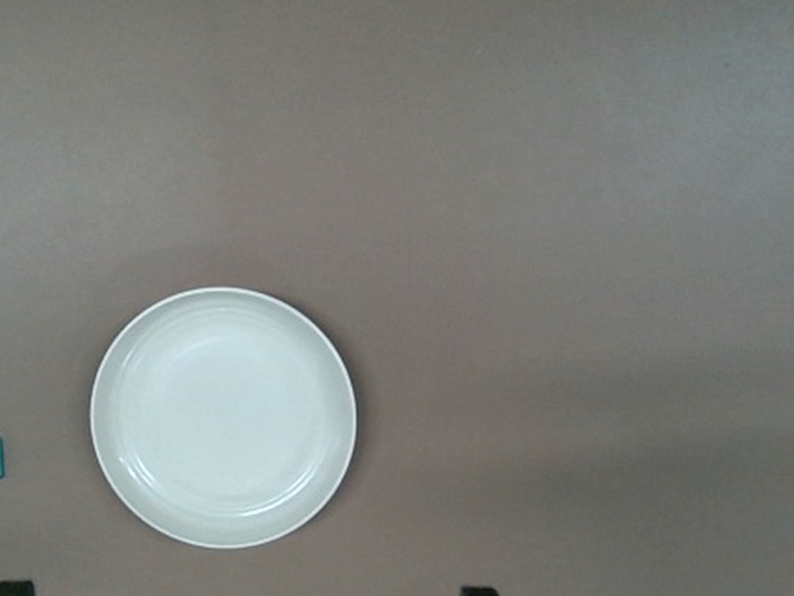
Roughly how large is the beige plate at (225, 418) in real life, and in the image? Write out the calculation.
Physical span ≈ 19.9 cm
Edges: (89, 418), (357, 418)
Span in the image = 357 − 89 = 268 px
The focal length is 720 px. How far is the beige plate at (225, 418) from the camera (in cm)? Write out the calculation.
Depth = focal length × physical span ÷ span in the image = 720 × 19.9 ÷ 268 = 53.5 cm
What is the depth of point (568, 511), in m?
0.557
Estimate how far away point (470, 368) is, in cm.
54.6
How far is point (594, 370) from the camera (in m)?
0.543
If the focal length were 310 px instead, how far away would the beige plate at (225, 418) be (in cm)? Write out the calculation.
Depth = focal length × physical span ÷ span in the image = 310 × 19.9 ÷ 268 = 23.0 cm
